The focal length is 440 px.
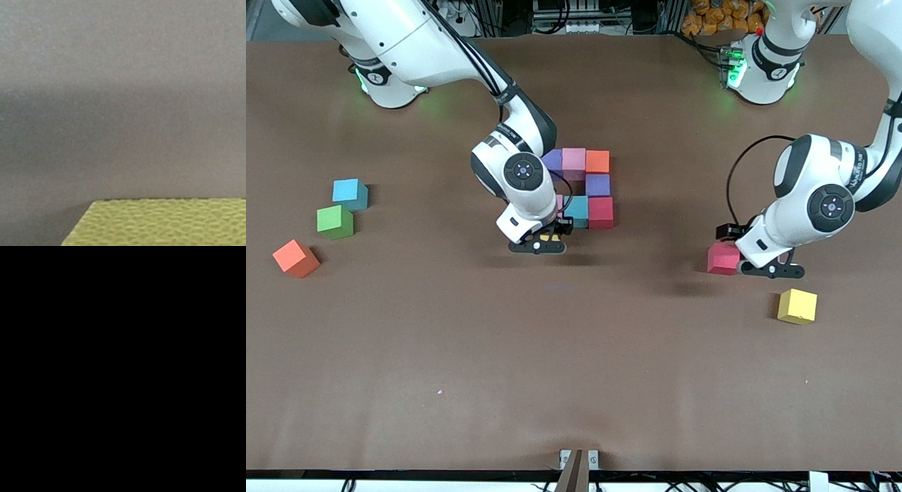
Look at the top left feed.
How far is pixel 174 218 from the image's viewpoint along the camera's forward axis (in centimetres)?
13.7

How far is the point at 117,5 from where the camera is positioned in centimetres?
15.3

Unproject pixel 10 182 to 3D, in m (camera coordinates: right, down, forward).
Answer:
(-0.040, 0.022, 0.172)

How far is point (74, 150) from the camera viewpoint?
16.4 centimetres

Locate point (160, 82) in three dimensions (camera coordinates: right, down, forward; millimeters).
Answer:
(13, -14, 154)

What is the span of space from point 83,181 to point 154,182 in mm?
26

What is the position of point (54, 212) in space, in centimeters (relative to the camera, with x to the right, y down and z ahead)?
(-2.5, 3.3, 17.0)

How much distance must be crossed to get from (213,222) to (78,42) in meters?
0.077

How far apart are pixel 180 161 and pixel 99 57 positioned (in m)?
0.046

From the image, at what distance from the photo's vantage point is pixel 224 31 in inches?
5.78

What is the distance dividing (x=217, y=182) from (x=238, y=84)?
3.6 cm

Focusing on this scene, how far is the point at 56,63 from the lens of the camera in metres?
0.161

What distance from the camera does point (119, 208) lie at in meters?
0.150

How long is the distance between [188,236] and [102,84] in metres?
0.063

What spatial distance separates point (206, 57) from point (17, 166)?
0.261 ft

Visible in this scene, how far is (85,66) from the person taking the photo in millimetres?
159

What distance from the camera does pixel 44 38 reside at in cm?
16.0

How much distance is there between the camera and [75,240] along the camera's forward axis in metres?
0.126
